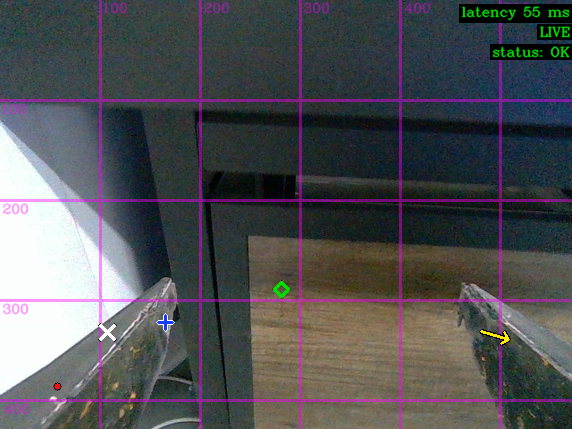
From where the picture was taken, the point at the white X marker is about 7.4 centimetres away.
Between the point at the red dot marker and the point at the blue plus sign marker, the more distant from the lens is the point at the blue plus sign marker.
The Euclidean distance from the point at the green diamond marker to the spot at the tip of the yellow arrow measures 22.3 centimetres.
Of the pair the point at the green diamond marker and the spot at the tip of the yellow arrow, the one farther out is the point at the green diamond marker.
